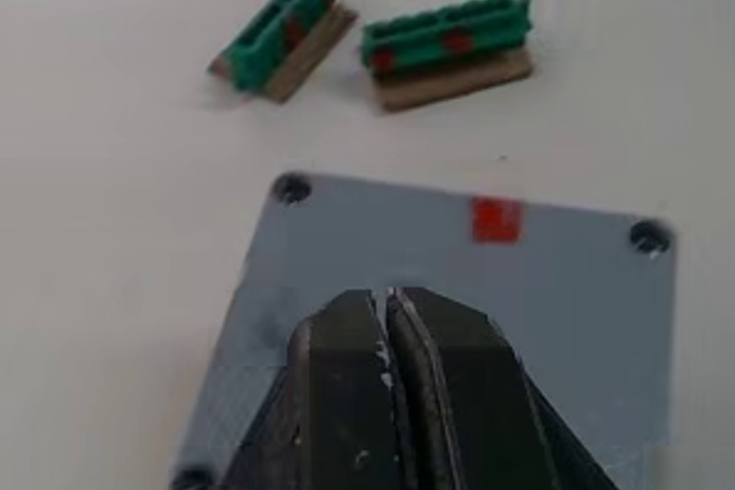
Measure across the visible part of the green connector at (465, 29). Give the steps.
True span ≈ 4.7 cm
Edge pixels: (361, 57), (529, 13)
Apparent span = √((529 - 361)² + (57 - 13)²) = 174 px
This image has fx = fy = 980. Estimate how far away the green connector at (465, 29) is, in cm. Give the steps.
Depth = focal length × true span / apparent span = 980 × 4.7 / 174 = 26.5 cm
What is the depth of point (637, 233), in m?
0.174
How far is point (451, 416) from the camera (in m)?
0.068
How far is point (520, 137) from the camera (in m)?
0.266
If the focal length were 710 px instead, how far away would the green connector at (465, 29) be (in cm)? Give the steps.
Depth = focal length × true span / apparent span = 710 × 4.7 / 174 = 19.2 cm
